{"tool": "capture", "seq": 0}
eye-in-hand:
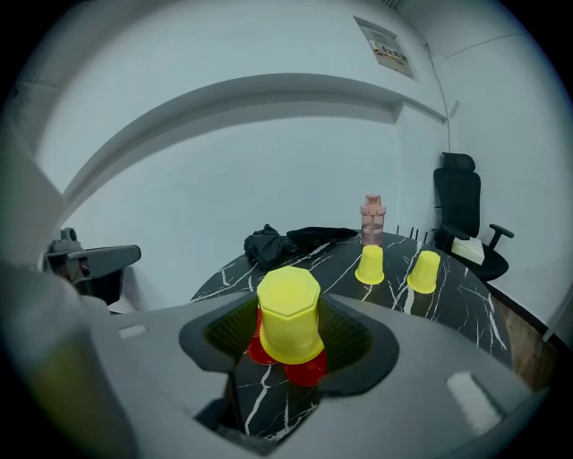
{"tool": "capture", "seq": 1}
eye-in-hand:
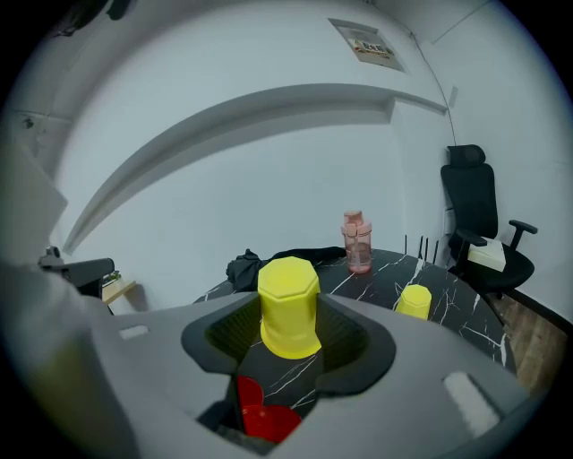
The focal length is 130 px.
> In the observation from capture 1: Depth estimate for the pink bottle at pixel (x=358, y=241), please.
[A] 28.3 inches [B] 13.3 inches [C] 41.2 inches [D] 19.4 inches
B
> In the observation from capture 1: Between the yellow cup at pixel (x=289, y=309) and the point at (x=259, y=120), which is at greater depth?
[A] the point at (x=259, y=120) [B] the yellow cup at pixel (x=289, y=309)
A
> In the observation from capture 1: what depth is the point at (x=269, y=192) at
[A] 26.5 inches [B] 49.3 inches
A
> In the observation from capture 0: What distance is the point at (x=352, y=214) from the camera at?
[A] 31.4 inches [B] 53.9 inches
A
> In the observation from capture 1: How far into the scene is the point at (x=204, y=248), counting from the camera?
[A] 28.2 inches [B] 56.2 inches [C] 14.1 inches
A
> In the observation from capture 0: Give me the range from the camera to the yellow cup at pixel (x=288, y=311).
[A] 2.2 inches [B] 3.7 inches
B
